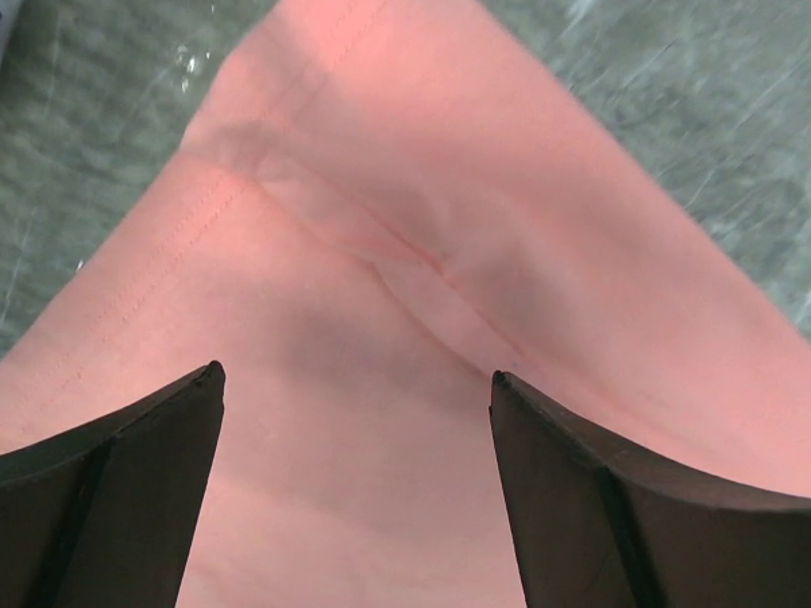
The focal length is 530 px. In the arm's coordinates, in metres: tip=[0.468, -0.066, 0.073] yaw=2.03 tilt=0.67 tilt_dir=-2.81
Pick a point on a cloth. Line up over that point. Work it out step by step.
Cloth: pixel (386, 219)
Where the gripper would land: (348, 332)
Offset right in the image ≈ 0.015 m
Offset up in the image ≈ 0.043 m
Image right, in the arm's axes = (cos(yaw), sin(yaw)) = (cos(2.03), sin(2.03)) = (-0.443, 0.896)
Image up, in the arm's axes = (-sin(yaw), cos(yaw)) = (-0.896, -0.443)
Move = offset right × image right + offset up × image up = 0.015 × (-0.443, 0.896) + 0.043 × (-0.896, -0.443) = (-0.045, -0.006) m
Goal = tip + move = (0.468, -0.066) + (-0.045, -0.006) = (0.423, -0.072) m
Distance to move = √((-0.045)² + (-0.006)²) = 0.045 m
Already lined up (within 0.02 m)? 0.045 ≥ 0.02, so no
